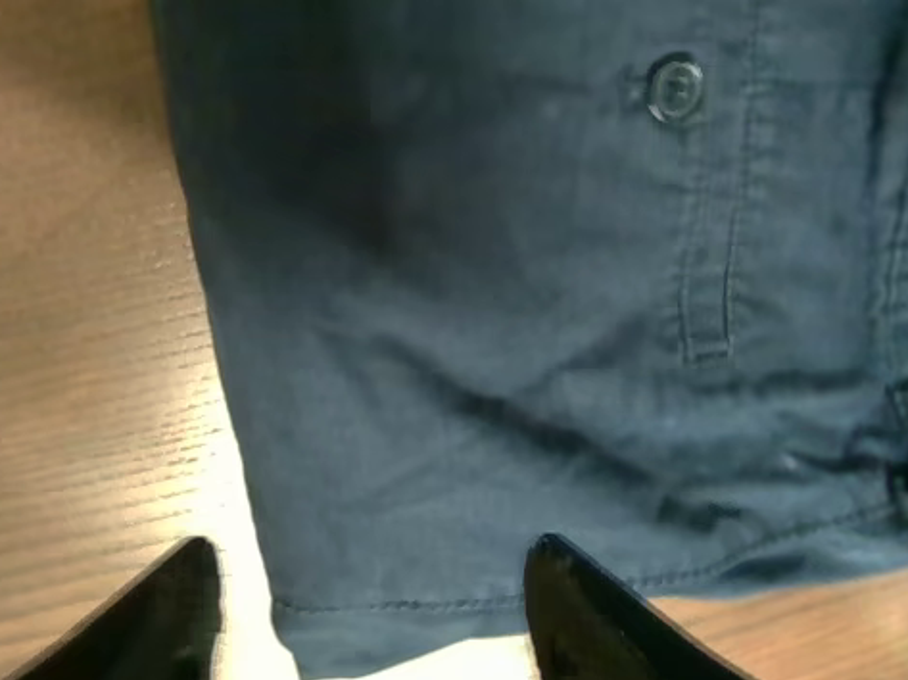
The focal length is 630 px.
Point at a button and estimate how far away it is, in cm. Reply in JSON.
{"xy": [674, 75], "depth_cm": 17.4}
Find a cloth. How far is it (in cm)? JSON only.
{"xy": [590, 223], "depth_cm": 18.3}
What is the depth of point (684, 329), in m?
0.200
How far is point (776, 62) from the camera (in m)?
0.178
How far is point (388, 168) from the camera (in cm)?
16.9
